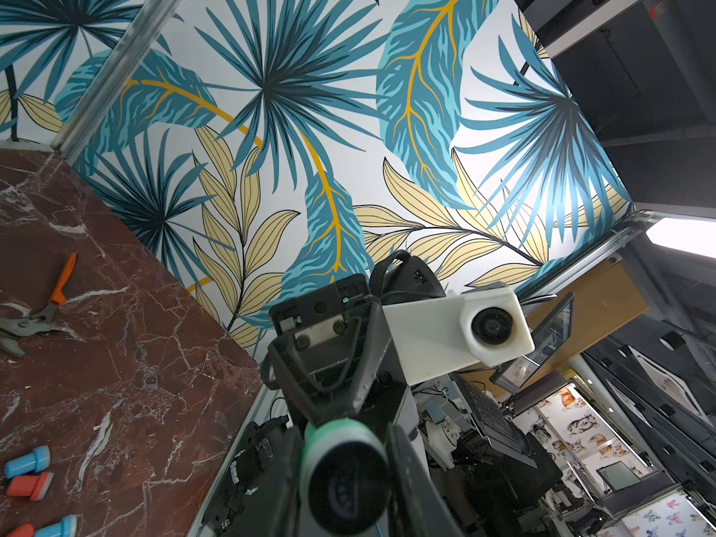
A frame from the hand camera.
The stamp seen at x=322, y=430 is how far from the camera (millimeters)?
88 millimetres

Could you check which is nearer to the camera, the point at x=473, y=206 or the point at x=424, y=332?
The point at x=424, y=332

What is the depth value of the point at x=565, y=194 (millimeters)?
712 millimetres

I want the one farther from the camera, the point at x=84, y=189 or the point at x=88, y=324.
The point at x=84, y=189

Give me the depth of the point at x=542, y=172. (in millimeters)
698 millimetres

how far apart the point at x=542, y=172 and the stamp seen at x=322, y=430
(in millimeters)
784 millimetres

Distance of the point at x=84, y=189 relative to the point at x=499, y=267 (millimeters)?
1011 millimetres

